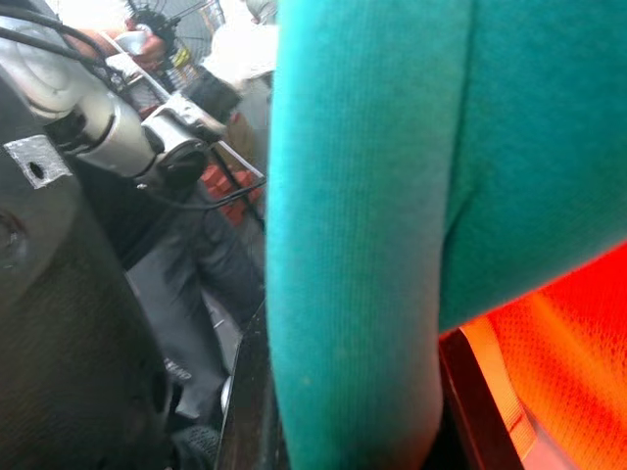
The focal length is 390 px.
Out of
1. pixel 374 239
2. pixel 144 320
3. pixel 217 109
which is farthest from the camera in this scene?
pixel 217 109

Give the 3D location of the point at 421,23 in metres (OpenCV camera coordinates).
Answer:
(0.018, -0.034, 0.062)

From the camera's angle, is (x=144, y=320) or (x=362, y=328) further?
(x=144, y=320)

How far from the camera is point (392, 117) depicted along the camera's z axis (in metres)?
0.064

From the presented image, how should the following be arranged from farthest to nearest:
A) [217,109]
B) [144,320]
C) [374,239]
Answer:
[217,109], [144,320], [374,239]

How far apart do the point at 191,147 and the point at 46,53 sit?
14.2cm

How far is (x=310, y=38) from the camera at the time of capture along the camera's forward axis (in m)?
0.065

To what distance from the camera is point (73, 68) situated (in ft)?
0.902

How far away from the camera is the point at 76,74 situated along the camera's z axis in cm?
27.7

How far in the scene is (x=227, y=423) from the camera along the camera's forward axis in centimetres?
6.4

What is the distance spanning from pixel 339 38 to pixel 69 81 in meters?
0.281

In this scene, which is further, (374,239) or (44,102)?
(44,102)

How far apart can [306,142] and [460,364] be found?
0.152 feet

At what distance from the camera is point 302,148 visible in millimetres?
63

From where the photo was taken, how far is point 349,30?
6.3 centimetres

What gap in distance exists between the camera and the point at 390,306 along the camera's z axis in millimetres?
56

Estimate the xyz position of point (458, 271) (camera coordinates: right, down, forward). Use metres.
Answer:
(0.025, 0.006, 0.065)

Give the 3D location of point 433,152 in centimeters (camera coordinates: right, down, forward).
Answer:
(2.0, -1.3, 6.0)

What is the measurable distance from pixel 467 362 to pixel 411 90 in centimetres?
4.8

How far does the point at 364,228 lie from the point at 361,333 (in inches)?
0.60

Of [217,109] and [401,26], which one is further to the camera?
[217,109]

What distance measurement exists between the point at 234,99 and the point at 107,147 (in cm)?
13.5

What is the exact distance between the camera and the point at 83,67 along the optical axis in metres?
0.286
